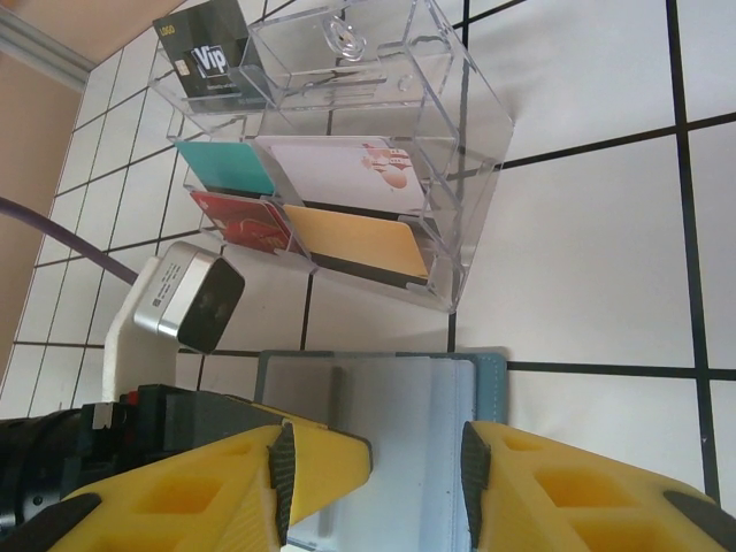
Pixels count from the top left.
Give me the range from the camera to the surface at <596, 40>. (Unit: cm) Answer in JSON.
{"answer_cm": 21.6}
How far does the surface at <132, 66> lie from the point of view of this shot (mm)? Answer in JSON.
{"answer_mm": 566}
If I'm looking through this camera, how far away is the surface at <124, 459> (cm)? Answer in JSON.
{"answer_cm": 15.7}
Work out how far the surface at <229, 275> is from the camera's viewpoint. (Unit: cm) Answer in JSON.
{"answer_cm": 21.5}
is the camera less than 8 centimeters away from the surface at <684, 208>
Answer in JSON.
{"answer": false}
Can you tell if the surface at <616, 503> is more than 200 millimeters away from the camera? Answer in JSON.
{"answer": false}
